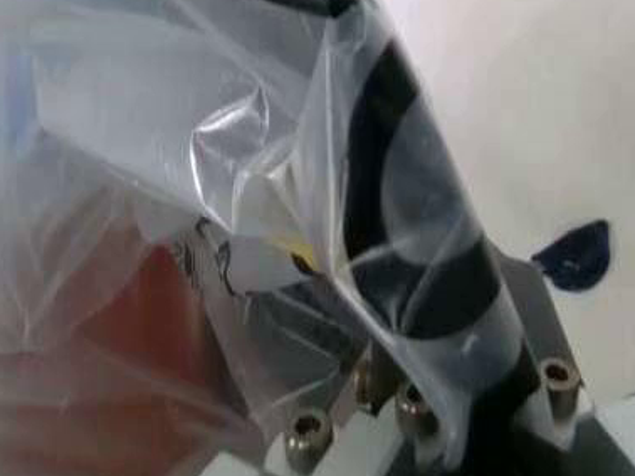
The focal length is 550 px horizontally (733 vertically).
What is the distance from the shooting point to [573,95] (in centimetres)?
38.3

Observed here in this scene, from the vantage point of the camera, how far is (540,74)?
0.386 m

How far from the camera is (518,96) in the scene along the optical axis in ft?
1.306

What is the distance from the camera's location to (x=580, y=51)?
0.369 metres
